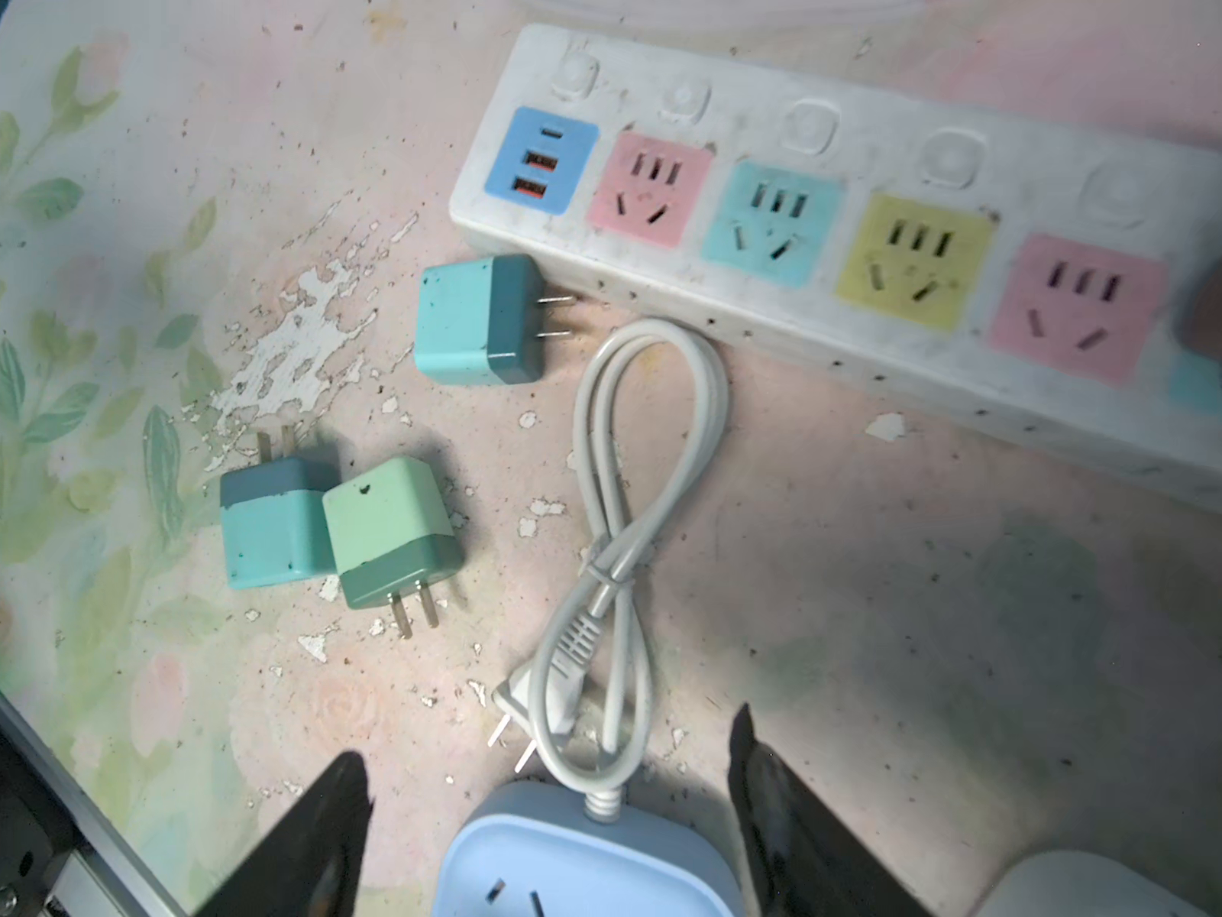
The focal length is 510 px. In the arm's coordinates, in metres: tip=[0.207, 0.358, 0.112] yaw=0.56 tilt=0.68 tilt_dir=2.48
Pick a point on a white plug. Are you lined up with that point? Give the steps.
White plug: pixel (582, 635)
Spot straight below the gripper: (609, 679)
Offset right in the picture ~ -0.010 m
Offset up in the picture ~ 0.013 m
Picture right, in the arm's axes = (cos(yaw), sin(yaw)) = (cos(0.56), sin(0.56)) = (0.847, 0.531)
Picture up, in the arm's axes = (-sin(yaw), cos(yaw)) = (-0.531, 0.847)
Move = offset right * picture right + offset up * picture up = -0.010 * (0.847, 0.531) + 0.013 * (-0.531, 0.847) = (-0.015, 0.006) m
New position = tip + move = (0.207, 0.358) + (-0.015, 0.006) = (0.192, 0.364) m
Length of the move = sqrt((-0.015)**2 + 0.006**2) = 0.016 m
Lined up (within 0.02 m)? 0.016 < 0.02, so yes
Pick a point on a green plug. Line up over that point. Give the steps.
Green plug: pixel (399, 552)
Spot straight below the gripper: (609, 679)
Offset right in the picture ~ -0.076 m
Offset up in the picture ~ 0.039 m
Picture right, in the arm's axes = (cos(yaw), sin(yaw)) = (cos(0.56), sin(0.56)) = (0.847, 0.531)
Picture up, in the arm's axes = (-sin(yaw), cos(yaw)) = (-0.531, 0.847)
Move = offset right * picture right + offset up * picture up = -0.076 * (0.847, 0.531) + 0.039 * (-0.531, 0.847) = (-0.085, -0.007) m
New position = tip + move = (0.207, 0.358) + (-0.085, -0.007) = (0.122, 0.351) m
Length of the move = sqrt((-0.085)**2 + (-0.007)**2) = 0.085 m
Lined up to begin with (within 0.02 m)? 0.085 >= 0.02, so no
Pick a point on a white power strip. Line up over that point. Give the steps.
White power strip: pixel (989, 256)
Spot straight below the gripper: (609, 679)
Offset right in the picture ~ 0.115 m
Offset up in the picture ~ 0.120 m
Picture right, in the arm's axes = (cos(yaw), sin(yaw)) = (cos(0.56), sin(0.56)) = (0.847, 0.531)
Picture up, in the arm's axes = (-sin(yaw), cos(yaw)) = (-0.531, 0.847)
Move = offset right * picture right + offset up * picture up = 0.115 * (0.847, 0.531) + 0.120 * (-0.531, 0.847) = (0.034, 0.163) m
New position = tip + move = (0.207, 0.358) + (0.034, 0.163) = (0.241, 0.521) m
Length of the move = sqrt(0.034**2 + 0.163**2) = 0.167 m
Lined up to begin with (within 0.02 m)? 0.167 >= 0.02, so no
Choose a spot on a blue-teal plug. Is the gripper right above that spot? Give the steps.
Blue-teal plug: pixel (271, 494)
Spot straight below the gripper: (609, 679)
Offset right in the picture ~ -0.133 m
Offset up in the picture ~ 0.061 m
Picture right, in the arm's axes = (cos(yaw), sin(yaw)) = (cos(0.56), sin(0.56)) = (0.847, 0.531)
Picture up, in the arm's axes = (-sin(yaw), cos(yaw)) = (-0.531, 0.847)
Move = offset right * picture right + offset up * picture up = -0.133 * (0.847, 0.531) + 0.061 * (-0.531, 0.847) = (-0.145, -0.019) m
New position = tip + move = (0.207, 0.358) + (-0.145, -0.019) = (0.062, 0.339) m
Length of the move = sqrt((-0.145)**2 + (-0.019)**2) = 0.146 m
Lined up (within 0.02 m)? 0.146 >= 0.02, so no
